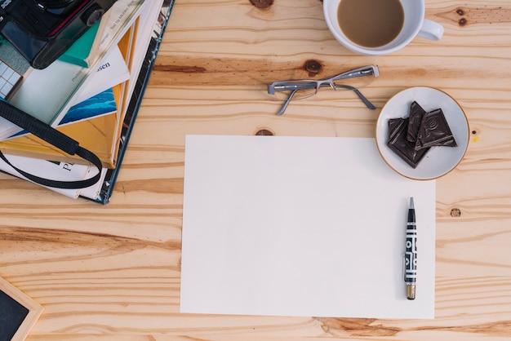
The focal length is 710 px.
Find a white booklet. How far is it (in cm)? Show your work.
Location: (300, 228)
Edge pixels: (183, 211), (433, 250)
Apparent size = sqrt((433 - 183)^2 + (250 - 211)^2) = 253 px
Actual size: about 30.5 cm
Depth = focal length * actual size / apparent size = 710 * 30.5 / 253 = 85.6 cm
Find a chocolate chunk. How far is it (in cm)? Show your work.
Location: (405, 144)
Edge pixels: (389, 122), (417, 164)
Apparent size = sqrt((417 - 389)^2 + (164 - 122)^2) = 50 px
Actual size: about 5.8 cm
Depth = focal length * actual size / apparent size = 710 * 5.8 / 50 = 82.4 cm
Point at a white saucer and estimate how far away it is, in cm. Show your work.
Location: (434, 154)
Edge pixels: (406, 89), (442, 174)
Apparent size = sqrt((442 - 406)^2 + (174 - 89)^2) = 92 px
Actual size: about 10.9 cm
Depth = focal length * actual size / apparent size = 710 * 10.9 / 92 = 84.1 cm
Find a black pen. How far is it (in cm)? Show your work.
Location: (411, 253)
Edge pixels: (411, 197), (411, 298)
Apparent size = 298 - 197 = 101 px
Actual size: about 12.0 cm
Depth = focal length * actual size / apparent size = 710 * 12.0 / 101 = 84.4 cm
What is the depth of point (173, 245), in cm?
85.9
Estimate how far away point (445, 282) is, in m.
0.850
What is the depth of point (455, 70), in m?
0.846
